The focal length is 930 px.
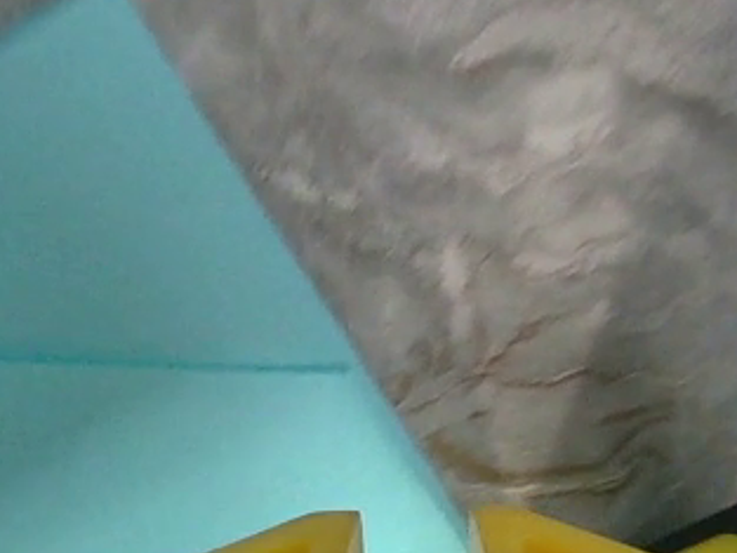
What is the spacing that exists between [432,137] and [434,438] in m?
0.049

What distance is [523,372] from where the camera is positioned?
161 millimetres

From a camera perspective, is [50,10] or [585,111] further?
[585,111]

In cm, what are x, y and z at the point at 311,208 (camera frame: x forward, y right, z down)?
(13.4, -0.8, -1.0)

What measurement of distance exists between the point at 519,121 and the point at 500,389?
0.150 ft

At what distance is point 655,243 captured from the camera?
6.94 inches

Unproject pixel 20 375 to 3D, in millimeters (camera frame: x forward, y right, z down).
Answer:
(112, -42, 12)

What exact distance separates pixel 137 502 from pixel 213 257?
0.109 feet

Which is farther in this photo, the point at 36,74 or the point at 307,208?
the point at 307,208

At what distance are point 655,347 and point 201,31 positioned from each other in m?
0.108

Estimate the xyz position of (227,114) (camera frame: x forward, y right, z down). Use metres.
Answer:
(0.125, -0.019, -0.022)

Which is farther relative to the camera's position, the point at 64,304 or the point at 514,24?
the point at 514,24

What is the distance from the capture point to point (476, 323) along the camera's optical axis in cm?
15.4

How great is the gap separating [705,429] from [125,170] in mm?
134

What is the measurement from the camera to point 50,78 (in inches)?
4.28

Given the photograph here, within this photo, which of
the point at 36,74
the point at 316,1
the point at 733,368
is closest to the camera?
the point at 36,74

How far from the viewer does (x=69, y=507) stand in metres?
0.119

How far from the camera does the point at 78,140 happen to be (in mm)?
112

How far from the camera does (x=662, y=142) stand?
6.84 inches

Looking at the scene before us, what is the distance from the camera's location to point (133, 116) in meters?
0.115

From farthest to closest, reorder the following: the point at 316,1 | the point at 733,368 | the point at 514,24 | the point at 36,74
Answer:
the point at 733,368
the point at 514,24
the point at 316,1
the point at 36,74

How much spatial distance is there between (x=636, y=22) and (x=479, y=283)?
0.059m

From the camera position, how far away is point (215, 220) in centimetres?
12.3
